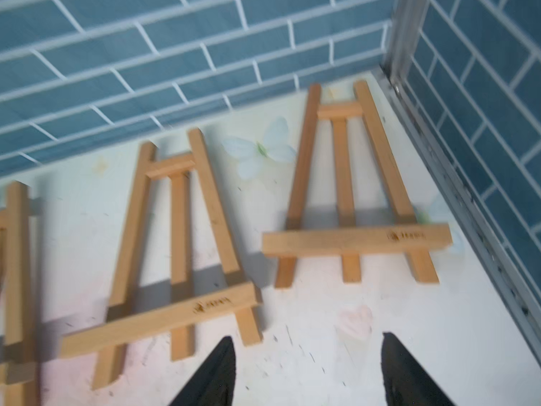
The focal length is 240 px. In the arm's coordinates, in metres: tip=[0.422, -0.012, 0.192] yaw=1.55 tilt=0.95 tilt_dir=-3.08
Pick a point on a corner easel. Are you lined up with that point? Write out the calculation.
Corner easel: at (342, 162)
Going straight down, the gripper lands at: (319, 342)
Error right in the image: about 0.037 m
Error up in the image: about 0.204 m
Image right, in the arm's axes = (cos(yaw), sin(yaw)) = (cos(1.55), sin(1.55)) = (0.021, 1.000)
Image up, in the arm's axes = (-sin(yaw), cos(yaw)) = (-1.000, 0.021)
Move = error right * image right + error up * image up = 0.037 * (0.021, 1.000) + 0.204 * (-1.000, 0.021) = (-0.203, 0.041) m
Target = tip + move = (0.422, -0.012) + (-0.203, 0.041) = (0.219, 0.029) m
Distance to move = sqrt((-0.203)^2 + 0.041^2) = 0.207 m
Lined up (within 0.02 m)? 0.207 >= 0.02, so no
